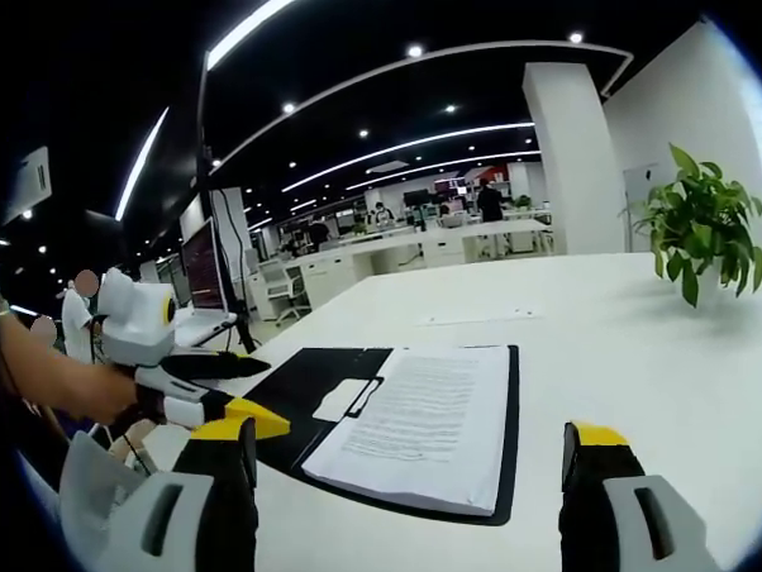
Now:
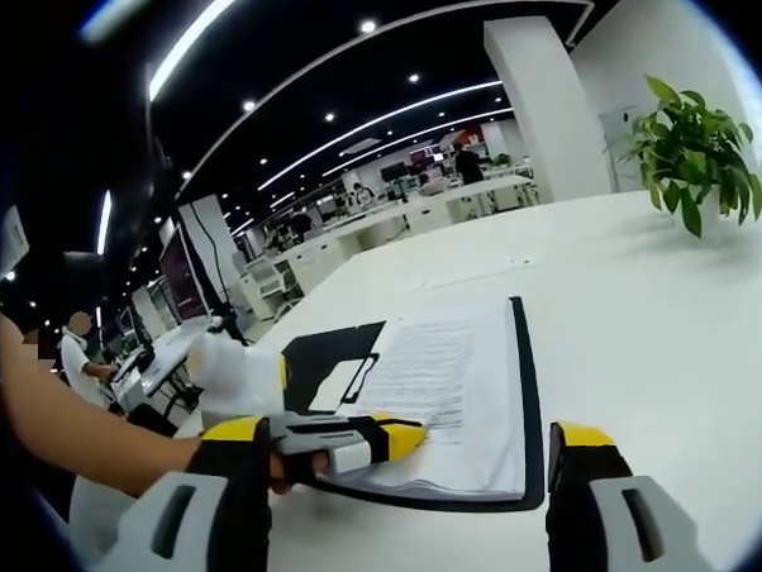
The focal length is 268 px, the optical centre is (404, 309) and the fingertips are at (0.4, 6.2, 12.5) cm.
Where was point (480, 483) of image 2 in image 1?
[465, 498]
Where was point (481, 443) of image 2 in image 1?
[468, 466]
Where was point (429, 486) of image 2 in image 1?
[418, 496]
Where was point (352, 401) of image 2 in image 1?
[355, 416]
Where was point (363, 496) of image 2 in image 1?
[357, 498]
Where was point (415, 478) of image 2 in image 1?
[406, 488]
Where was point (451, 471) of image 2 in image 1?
[439, 485]
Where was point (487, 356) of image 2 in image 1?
[482, 393]
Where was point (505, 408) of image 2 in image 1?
[493, 439]
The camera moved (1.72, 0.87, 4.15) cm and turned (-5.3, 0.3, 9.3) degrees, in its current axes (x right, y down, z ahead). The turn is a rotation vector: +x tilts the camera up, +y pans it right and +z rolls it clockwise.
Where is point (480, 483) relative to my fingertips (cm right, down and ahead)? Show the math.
In image 1: (465, 498)
Lens distortion: too large to triangulate
Depth ~ 16.3 cm
Right of the camera ~ 5.6 cm
Down from the camera ~ 12.9 cm
From the fingertips = (right, down, depth) - fingertips = (5.6, 12.9, 16.3) - (0.4, 6.2, 12.5) = (5.2, 6.7, 3.8) cm
Between the fingers? no
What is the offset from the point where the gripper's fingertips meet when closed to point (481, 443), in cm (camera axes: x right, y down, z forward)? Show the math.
In image 1: (468, 466)
Lens distortion: too large to triangulate
Depth ~ 19.6 cm
Right of the camera ~ 6.4 cm
Down from the camera ~ 11.1 cm
From the fingertips = (right, down, depth) - fingertips = (6.4, 11.1, 19.6) - (0.4, 6.2, 12.5) = (6.0, 4.9, 7.1) cm
Between the fingers? no
